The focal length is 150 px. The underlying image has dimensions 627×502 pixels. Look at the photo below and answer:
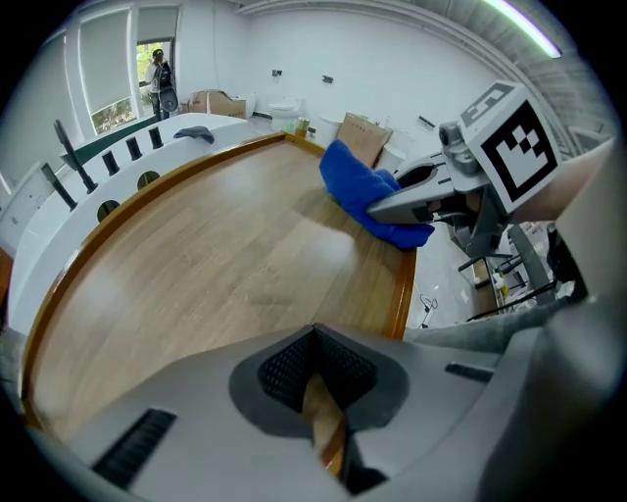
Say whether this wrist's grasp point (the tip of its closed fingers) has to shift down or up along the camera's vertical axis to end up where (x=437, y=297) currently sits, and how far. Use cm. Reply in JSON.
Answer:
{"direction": "down", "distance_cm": 40.2}

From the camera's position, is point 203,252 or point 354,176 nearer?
point 203,252

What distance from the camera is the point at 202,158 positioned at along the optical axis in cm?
14.9

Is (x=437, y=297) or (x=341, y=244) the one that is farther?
(x=437, y=297)

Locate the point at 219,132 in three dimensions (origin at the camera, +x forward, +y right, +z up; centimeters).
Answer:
(53.6, -45.5, 58.5)

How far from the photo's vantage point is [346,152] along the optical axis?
14.2 centimetres

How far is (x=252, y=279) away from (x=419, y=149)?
305.4 cm

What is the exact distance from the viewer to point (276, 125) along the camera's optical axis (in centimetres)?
209.0

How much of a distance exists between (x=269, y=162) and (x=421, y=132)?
9.636 feet

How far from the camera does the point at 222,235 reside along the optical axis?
0.411ft

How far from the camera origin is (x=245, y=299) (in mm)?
107

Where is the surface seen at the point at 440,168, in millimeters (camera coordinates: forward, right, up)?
(110, 127, 85)

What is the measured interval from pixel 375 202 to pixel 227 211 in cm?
16.1

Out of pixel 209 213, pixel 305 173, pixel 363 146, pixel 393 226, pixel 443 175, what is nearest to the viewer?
pixel 443 175

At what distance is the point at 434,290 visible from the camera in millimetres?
1250

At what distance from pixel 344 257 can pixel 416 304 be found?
1361 mm

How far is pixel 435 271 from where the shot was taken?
1.409 meters

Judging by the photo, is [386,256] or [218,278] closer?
[218,278]

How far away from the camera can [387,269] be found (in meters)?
0.163

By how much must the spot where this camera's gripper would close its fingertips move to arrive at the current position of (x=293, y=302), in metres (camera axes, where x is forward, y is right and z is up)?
(0.007, -0.024, 0.013)

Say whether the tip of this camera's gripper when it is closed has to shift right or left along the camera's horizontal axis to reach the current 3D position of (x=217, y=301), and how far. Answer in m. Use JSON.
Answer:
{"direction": "left", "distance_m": 0.081}

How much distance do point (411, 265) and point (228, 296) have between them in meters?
0.197

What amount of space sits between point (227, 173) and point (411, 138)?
295.7cm

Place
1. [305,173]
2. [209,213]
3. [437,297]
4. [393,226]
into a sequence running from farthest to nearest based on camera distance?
[437,297] → [305,173] → [393,226] → [209,213]

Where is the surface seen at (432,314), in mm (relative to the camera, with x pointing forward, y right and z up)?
(1094, 1096, -568)

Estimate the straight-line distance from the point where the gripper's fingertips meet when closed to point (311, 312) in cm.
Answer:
1.3

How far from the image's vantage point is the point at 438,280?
134.6cm
